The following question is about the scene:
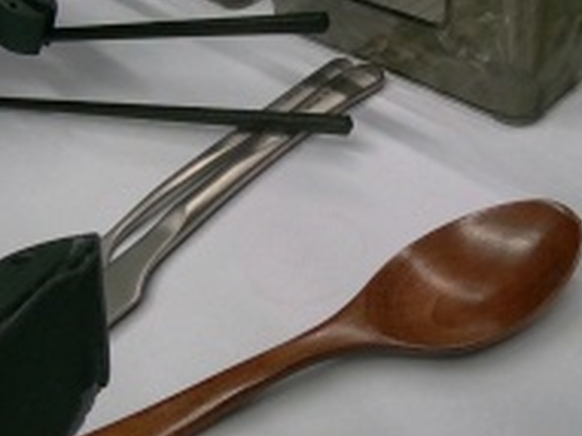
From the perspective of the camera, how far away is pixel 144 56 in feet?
1.102

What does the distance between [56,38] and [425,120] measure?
0.549 ft

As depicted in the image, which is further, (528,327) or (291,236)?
(291,236)

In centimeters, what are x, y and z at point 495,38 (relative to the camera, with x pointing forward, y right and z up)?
(22.2, 7.1, 6.2)

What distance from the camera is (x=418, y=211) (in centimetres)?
21.8

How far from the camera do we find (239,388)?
0.174m

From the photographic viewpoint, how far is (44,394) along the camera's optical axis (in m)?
0.076

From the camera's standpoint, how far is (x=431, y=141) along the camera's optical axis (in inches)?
9.53

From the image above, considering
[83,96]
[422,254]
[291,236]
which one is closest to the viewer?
[422,254]

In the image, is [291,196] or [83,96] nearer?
[291,196]

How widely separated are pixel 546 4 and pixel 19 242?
0.202m

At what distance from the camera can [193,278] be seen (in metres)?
0.218

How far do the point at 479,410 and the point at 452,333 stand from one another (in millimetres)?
20

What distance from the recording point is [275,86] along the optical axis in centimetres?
29.0

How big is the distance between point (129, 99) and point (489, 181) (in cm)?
17.0

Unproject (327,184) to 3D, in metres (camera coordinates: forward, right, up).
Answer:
(0.237, 0.014, 0.012)

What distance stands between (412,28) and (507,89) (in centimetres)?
4.6

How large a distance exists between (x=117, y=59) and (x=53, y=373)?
0.284 metres

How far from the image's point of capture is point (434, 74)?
0.841 feet

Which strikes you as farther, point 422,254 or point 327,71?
point 327,71

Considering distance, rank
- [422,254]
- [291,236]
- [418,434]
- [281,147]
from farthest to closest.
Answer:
[281,147] > [291,236] > [422,254] > [418,434]

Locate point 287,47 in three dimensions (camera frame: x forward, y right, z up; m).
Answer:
(0.312, -0.001, 0.081)

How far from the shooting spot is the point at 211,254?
0.735ft
